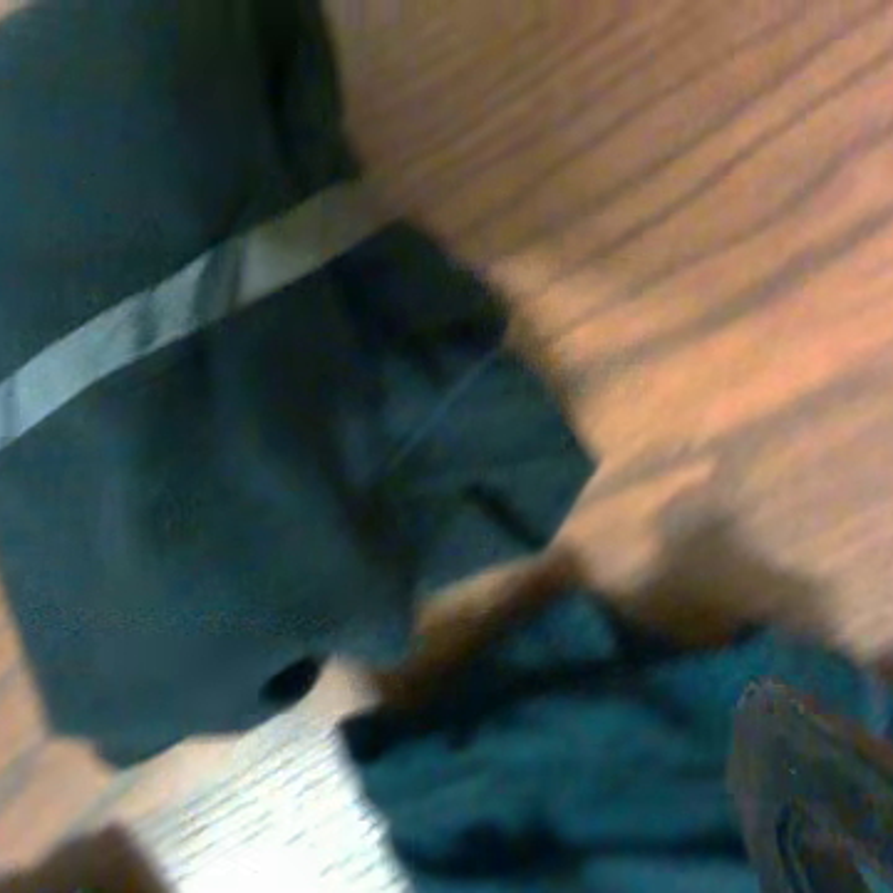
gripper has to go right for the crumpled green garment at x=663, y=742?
Yes
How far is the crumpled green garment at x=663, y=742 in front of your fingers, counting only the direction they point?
About 6.5cm
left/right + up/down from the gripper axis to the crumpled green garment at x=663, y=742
Right: 7.5cm and down: 6.5cm
